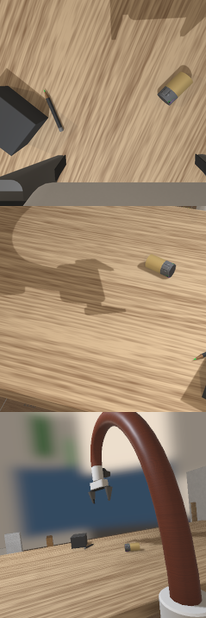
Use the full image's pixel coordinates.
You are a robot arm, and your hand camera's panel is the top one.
Query: Report the point-to-point distance between the box seen at 6,118 and the battery seen at 175,88.
Result: 31.1 cm
Query: So how far away from us is the pencil seen at 53,112 in this picture?
Result: 34.2 cm
Query: How far from the pencil seen at 53,112 is the spot at 3,133?
Result: 9.5 cm
Query: distance from camera to the box seen at 6,118?
Result: 29.4 cm
Query: Between the spot at 3,133 and the spot at 21,94, what's closest to the camera?
Result: The spot at 3,133
Query: Please report the distance between the lens and the battery seen at 175,88.
Result: 30.2 cm
Query: i need the depth for the spot at 153,116
Result: 34.2 cm
